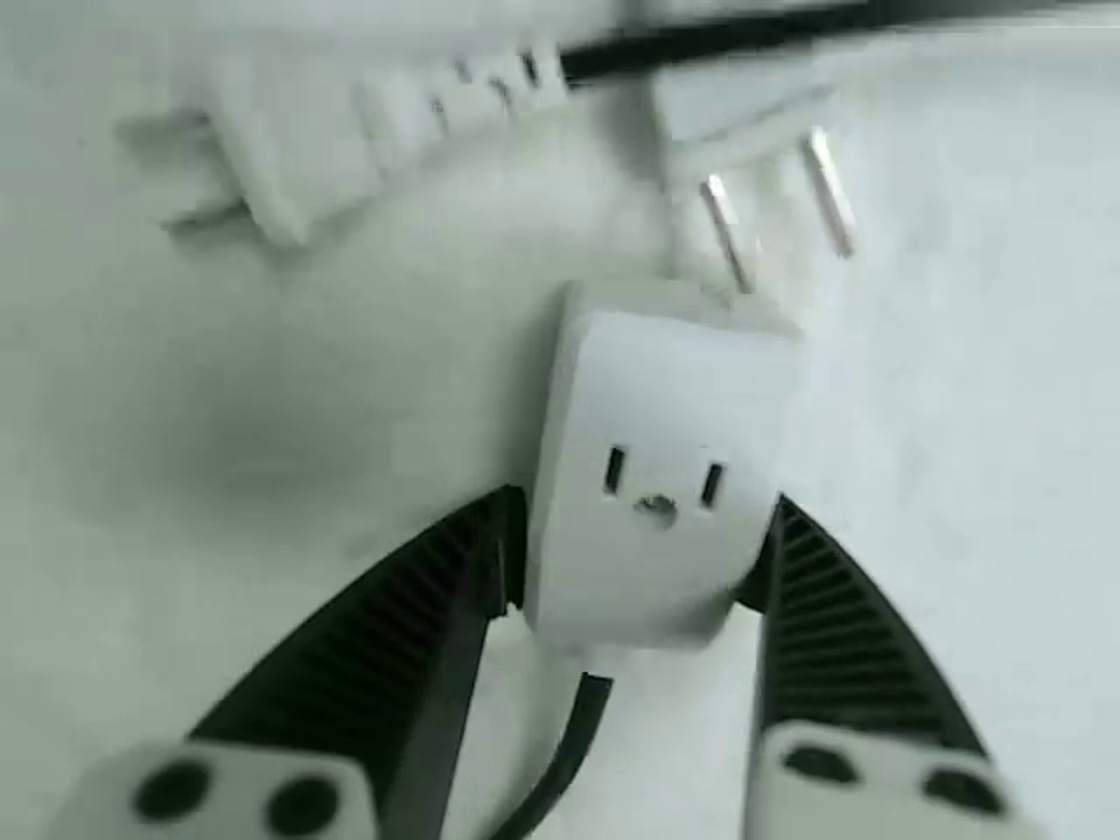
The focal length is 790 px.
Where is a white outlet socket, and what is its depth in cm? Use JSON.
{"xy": [657, 422], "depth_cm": 10.3}
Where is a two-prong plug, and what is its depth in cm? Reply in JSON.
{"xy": [746, 125], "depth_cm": 9.6}
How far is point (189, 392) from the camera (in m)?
0.118
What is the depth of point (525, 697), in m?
0.144
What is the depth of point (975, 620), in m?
0.131
